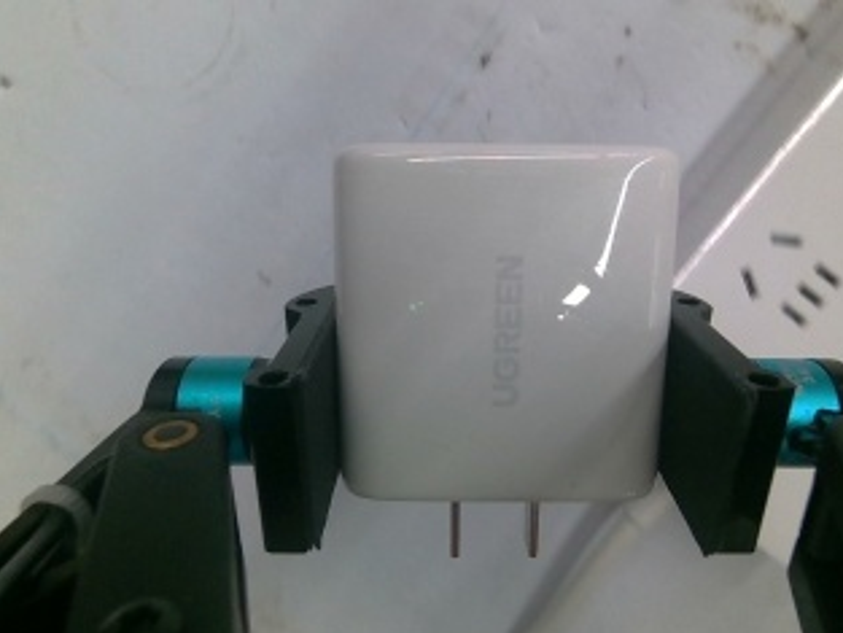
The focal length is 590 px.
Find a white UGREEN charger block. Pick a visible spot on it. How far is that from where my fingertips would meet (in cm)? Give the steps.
Where the fingertips would meet: pixel (489, 362), depth ≈ 11.4 cm
White UGREEN charger block: pixel (504, 241), depth ≈ 8.7 cm
Forward = object depth - fingertip depth = 8.7 - 11.4 = -2.7 cm
Right of the fingertips ≈ 0.0 cm
Down from the fingertips ≈ -2.0 cm
Distance = √(forward² + right² + down²) = √((-2.7)² + 0.0² + (-2.0)²) = 3.4 cm
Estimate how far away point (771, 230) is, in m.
0.147
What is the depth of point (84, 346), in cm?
19.0
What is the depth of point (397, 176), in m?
0.086
